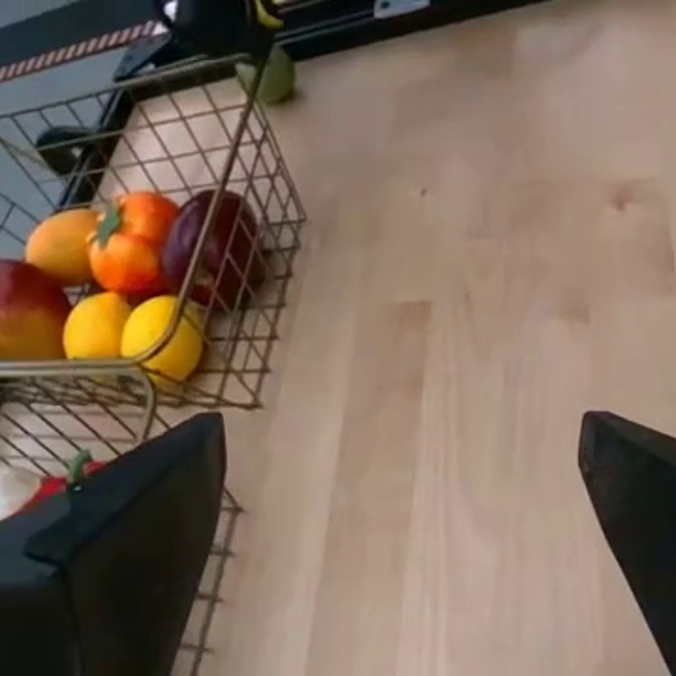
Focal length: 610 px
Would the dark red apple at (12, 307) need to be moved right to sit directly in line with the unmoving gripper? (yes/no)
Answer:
Yes.
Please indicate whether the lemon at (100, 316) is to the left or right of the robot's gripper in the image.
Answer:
Left.
